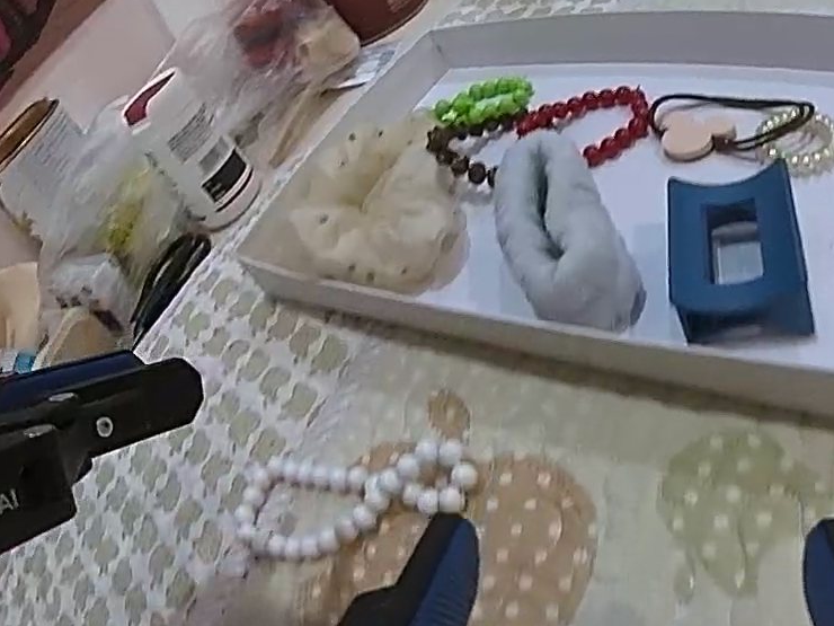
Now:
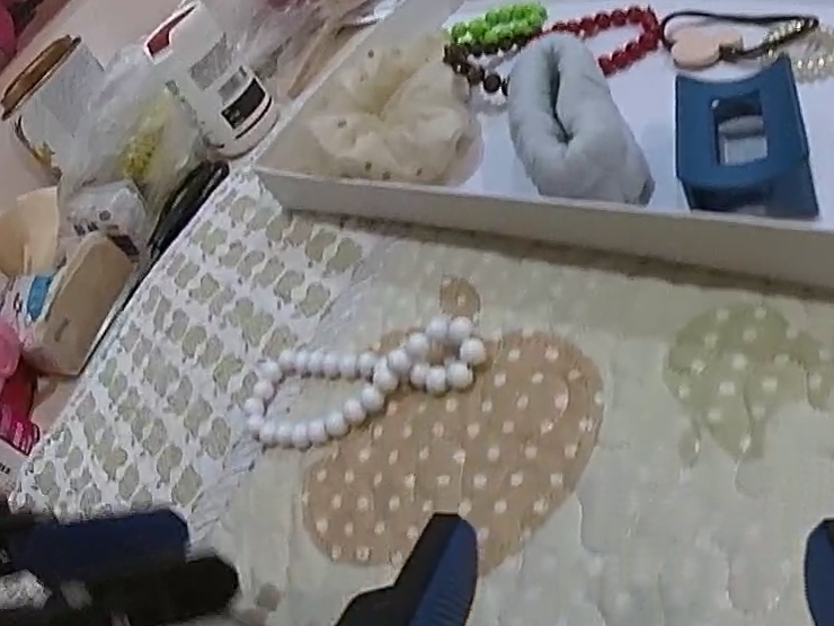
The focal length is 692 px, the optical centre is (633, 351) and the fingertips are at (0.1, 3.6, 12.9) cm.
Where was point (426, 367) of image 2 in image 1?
[417, 488]
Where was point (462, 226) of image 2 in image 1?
[449, 333]
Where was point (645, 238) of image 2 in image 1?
[637, 362]
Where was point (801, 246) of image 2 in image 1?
[798, 380]
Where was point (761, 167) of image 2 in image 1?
[756, 288]
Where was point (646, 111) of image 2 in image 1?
[637, 211]
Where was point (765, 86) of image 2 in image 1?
[760, 192]
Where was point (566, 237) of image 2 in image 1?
[555, 353]
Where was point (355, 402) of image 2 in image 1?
[347, 519]
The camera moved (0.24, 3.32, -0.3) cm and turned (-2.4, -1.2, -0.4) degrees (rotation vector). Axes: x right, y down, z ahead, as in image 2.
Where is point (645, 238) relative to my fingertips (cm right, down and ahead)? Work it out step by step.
In image 1: (637, 362)
Lens distortion: small
With the camera's turn undone = (637, 362) rotated by (2.4, 1.2, 0.4) degrees = (652, 333)
Parallax in y = 333 - 238 = 95 px
Pixels from centre = 333 - 351 = -18 px
Depth = (focal length × move down - pixels from centre × move ahead) / parallax = (692 × 3.32 - (-18) × (-0.3)) / 95 = (2297.44 - 5.4) / 95 = 2292.04 / 95 = 24.1 cm
Right of the camera = (x - centre x) × depth / focal length = (645 - 633) × 24.1 / 692 = 0.4 cm
Down from the camera = (y - centre y) × depth / focal length = (238 - 351) × 24.1 / 692 = -3.9 cm
Offset = (right, down, depth) - fingertips = (0.4, -3.9, 24.1) - (0.1, 3.6, 12.9) = (0.3, -7.5, 11.2) cm
Between the fingers? no
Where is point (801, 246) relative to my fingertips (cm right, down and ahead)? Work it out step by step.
In image 1: (798, 380)
Lens distortion: small
With the camera's turn undone = (798, 380) rotated by (2.4, 1.2, 0.4) degrees = (813, 352)
Parallax in y = 352 - 246 = 106 px
Pixels from centre = 352 - 351 = 1 px
Depth = (focal length × move down - pixels from centre × move ahead) / parallax = (692 × 3.32 - 1 × (-0.3)) / 106 = (2297.44 - (-0.3)) / 106 = 2297.74 / 106 = 21.7 cm
Right of the camera ≈ 5.5 cm
Down from the camera ≈ -3.4 cm
Offset = (right, down, depth) - fingertips = (5.5, -3.4, 21.7) - (0.1, 3.6, 12.9) = (5.4, -7.0, 8.8) cm
Between the fingers? no
